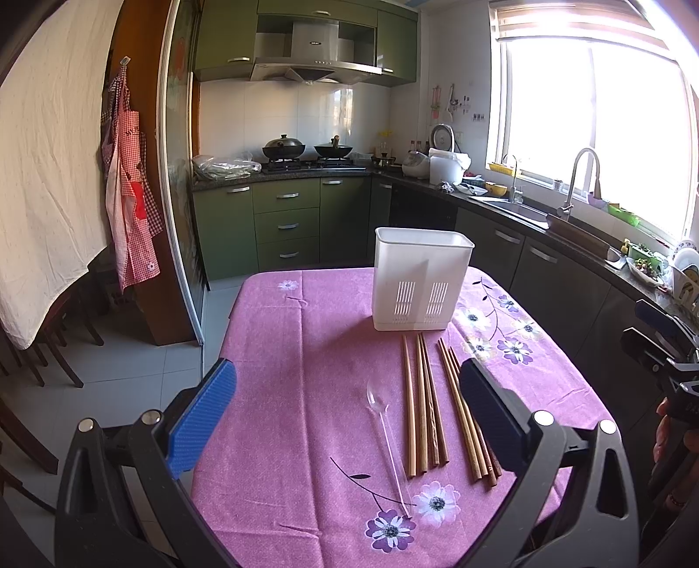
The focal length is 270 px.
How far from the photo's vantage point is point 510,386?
32.6 cm

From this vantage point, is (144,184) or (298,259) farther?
(298,259)

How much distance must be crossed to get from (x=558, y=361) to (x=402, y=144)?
2.249 m

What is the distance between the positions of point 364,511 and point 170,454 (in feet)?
0.748

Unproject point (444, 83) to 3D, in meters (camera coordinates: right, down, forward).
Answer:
(0.771, -1.602, 1.567)

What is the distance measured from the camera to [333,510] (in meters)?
0.193

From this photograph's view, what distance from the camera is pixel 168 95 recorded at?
2.770 ft

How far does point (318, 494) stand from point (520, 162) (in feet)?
6.374

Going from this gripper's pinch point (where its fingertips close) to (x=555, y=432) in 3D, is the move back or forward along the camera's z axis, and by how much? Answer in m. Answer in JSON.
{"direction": "back", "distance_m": 0.077}

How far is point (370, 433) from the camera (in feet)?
0.911

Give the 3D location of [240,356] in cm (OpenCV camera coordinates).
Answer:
(-16.0, 10.5, 37.5)

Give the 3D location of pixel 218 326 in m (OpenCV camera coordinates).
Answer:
(-0.782, 0.244, 1.505)

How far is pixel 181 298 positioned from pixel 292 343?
1.073 metres

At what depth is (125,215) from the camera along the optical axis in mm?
816

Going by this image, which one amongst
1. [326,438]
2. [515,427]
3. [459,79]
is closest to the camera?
[515,427]

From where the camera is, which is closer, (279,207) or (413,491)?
(413,491)

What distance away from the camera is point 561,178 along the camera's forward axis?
1122 millimetres

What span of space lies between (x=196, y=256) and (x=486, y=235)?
171.7 centimetres

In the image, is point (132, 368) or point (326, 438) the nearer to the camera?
point (326, 438)

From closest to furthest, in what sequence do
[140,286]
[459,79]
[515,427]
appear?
[515,427] < [140,286] < [459,79]

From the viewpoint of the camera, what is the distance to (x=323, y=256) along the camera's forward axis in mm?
2089

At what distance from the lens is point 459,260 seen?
1.212ft

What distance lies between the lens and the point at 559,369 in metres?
0.342

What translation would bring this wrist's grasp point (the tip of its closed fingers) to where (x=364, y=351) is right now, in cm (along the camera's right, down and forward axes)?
(2.8, 6.2, 26.8)

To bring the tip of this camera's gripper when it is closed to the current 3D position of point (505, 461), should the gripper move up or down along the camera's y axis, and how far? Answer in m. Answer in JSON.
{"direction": "down", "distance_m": 0.022}

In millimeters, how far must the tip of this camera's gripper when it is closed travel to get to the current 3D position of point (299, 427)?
205

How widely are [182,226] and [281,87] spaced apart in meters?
1.440
